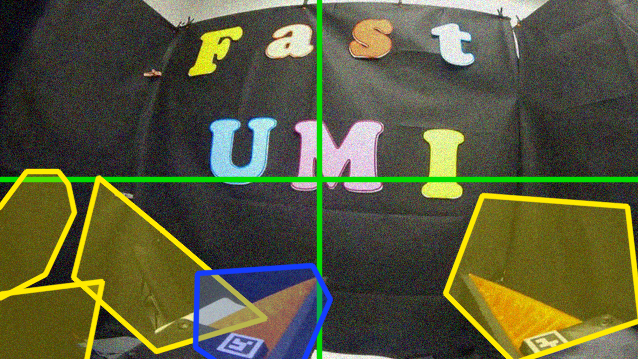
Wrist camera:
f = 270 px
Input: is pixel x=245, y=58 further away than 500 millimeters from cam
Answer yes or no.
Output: yes
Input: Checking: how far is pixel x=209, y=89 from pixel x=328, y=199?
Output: 877 millimeters
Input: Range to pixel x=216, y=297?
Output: 1186 millimeters
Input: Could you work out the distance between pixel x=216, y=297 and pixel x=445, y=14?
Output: 2011 millimeters
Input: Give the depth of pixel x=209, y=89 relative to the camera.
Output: 1228 millimeters
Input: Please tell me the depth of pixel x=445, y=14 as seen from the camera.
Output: 976 millimeters
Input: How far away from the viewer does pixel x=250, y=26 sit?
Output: 1215 millimeters
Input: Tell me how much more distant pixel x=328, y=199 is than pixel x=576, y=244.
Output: 523 millimeters
